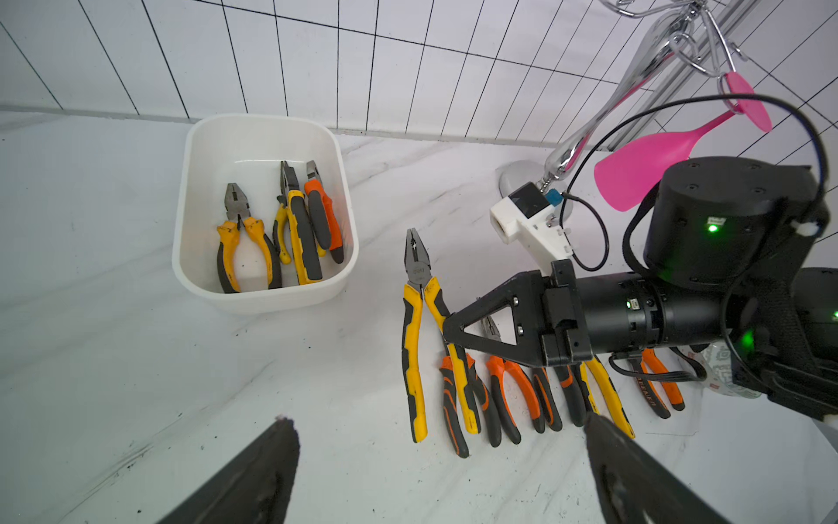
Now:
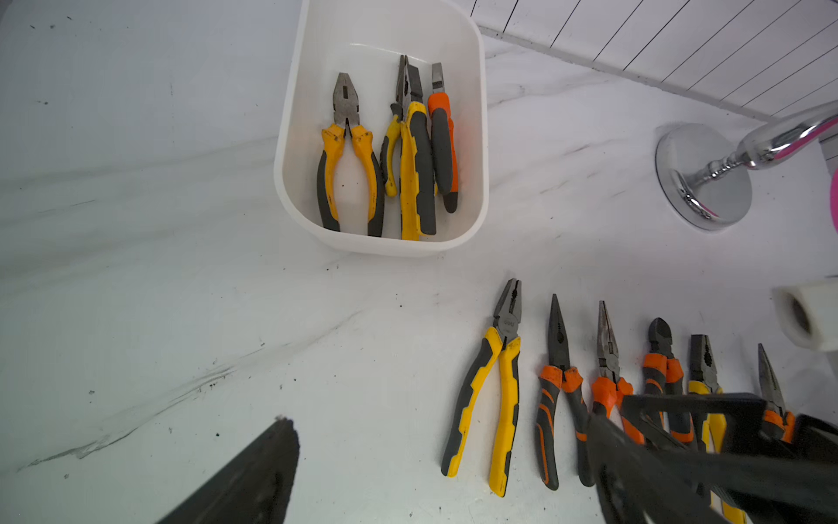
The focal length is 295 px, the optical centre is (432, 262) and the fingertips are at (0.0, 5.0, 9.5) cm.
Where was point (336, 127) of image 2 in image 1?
[230, 222]
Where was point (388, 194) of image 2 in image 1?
[283, 262]
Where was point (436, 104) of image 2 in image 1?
[310, 188]
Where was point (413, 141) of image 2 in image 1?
[294, 217]
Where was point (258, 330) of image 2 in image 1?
[174, 403]
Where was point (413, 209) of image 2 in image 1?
[301, 265]
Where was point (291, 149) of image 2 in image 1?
[187, 247]
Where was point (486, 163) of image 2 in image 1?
[352, 218]
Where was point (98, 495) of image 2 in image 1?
out of view
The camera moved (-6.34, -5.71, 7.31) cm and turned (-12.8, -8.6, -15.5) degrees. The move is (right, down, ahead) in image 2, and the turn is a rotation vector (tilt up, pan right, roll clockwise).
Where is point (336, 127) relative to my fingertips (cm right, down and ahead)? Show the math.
Match in image 1: (230, 222)
Lens distortion: small
With the camera's turn undone = (230, 222) rotated by (12.8, 8.6, 15.5) degrees = (303, 111)
Shift in x = 303 - 336 = -33 px
Pixels from centre = 303 - 432 = -129 px
Depth = (focal length * move right - pixels from centre * move ahead) / shift = (295 * (-6.34) - (-129) * 7.31) / (-33) = (-1870.3 - (-942.99)) / (-33) = -927.31 / (-33) = 28.1 cm
Right of the camera: about -9.2 cm
Down from the camera: about -12.1 cm
Offset = (right, down, depth) - fingertips = (-9.2, -12.1, 28.1) - (0.0, 5.0, 9.5) = (-9.2, -17.1, 18.6) cm
Would the fingertips close on that exact spot? no
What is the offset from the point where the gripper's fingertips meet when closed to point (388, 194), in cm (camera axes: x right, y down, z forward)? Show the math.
Match in image 1: (283, 262)
Lens distortion: small
With the camera's turn undone = (283, 262) rotated by (12.8, 8.6, 15.5) degrees = (344, 164)
Shift in x = 344 - 388 = -44 px
Pixels from centre = 344 - 432 = -88 px
Depth = (focal length * move right - pixels from centre * move ahead) / shift = (295 * (-6.34) - (-88) * 7.31) / (-44) = (-1870.3 - (-643.28)) / (-44) = -1227.02 / (-44) = 27.9 cm
Right of the camera: about -4.2 cm
Down from the camera: about -6.1 cm
Offset = (right, down, depth) - fingertips = (-4.2, -6.1, 27.9) - (0.0, 5.0, 9.5) = (-4.2, -11.1, 18.4) cm
Would the fingertips close on that exact spot? no
